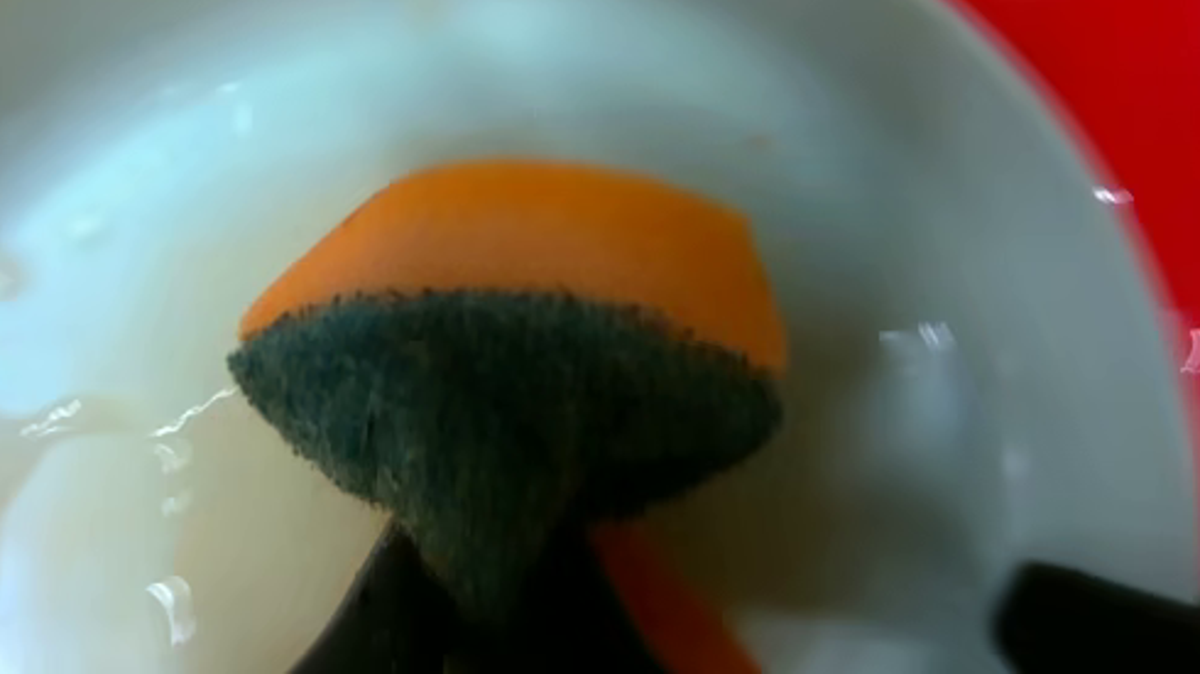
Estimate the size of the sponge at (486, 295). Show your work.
True size ~ 4.4 cm
Endpoints: (407, 177), (632, 513)
Apparent size = sqrt((632 - 407)**2 + (513 - 177)**2) = 404 px
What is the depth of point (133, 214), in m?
0.093
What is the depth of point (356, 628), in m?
0.060
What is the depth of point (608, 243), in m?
0.082
